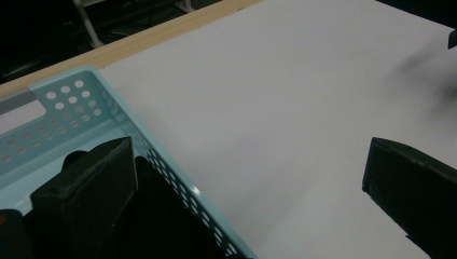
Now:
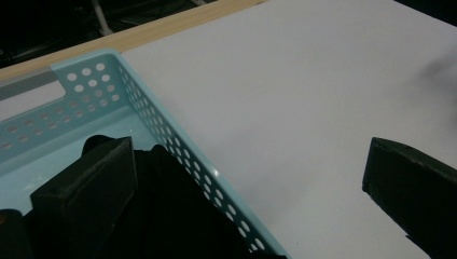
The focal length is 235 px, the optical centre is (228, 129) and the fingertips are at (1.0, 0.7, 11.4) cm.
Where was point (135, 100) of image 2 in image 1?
[115, 114]
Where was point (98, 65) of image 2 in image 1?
[77, 82]
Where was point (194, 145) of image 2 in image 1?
[168, 156]
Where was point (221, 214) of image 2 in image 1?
[199, 221]
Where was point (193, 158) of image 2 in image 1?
[168, 168]
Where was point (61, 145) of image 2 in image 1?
[46, 162]
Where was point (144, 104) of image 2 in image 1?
[123, 117]
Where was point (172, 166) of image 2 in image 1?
[152, 177]
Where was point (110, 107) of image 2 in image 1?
[93, 122]
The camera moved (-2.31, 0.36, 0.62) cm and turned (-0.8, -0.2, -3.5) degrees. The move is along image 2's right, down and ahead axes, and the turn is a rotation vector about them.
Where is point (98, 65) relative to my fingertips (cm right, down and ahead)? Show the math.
Same point in image 1: (77, 82)
Lens distortion: small
With the camera's turn undone = (77, 82) rotated by (0.8, 0.2, 3.5) degrees = (81, 70)
Shift in x = 81 - 98 = -17 px
Pixels from centre = 81 - 228 = -147 px
Depth = (focal length * move right - pixels from centre * move ahead) / shift = (235 * (-2.31) - (-147) * 0.62) / (-17) = (-542.85 - (-91.14)) / (-17) = -451.71 / (-17) = 26.6 cm
Right of the camera: about -14.9 cm
Down from the camera: about -7.4 cm
From the fingertips = (right, down, depth) - fingertips = (-14.9, -7.4, 26.6) - (1.0, 0.7, 11.4) = (-15.9, -8.1, 15.2) cm
Would closing now pinch that exact spot? no
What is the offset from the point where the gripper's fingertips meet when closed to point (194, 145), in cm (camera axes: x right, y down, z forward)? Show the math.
Same point in image 1: (168, 156)
Lens distortion: small
With the camera's turn undone = (168, 156) rotated by (0.8, 0.2, 3.5) degrees = (168, 149)
Shift in x = 168 - 194 = -26 px
Pixels from centre = 168 - 228 = -60 px
Depth = (focal length * move right - pixels from centre * move ahead) / shift = (235 * (-2.31) - (-60) * 0.62) / (-26) = (-542.85 - (-37.2)) / (-26) = -505.65 / (-26) = 19.4 cm
Right of the camera = (x - centre x) * depth / focal length = (194 - 228) * 19.4 / 235 = -2.8 cm
Down from the camera = (y - centre y) * depth / focal length = (145 - 129) * 19.4 / 235 = 1.3 cm
From the fingertips = (right, down, depth) - fingertips = (-2.8, 1.3, 19.4) - (1.0, 0.7, 11.4) = (-3.8, 0.6, 8.0) cm
Would closing now pinch that exact spot? no
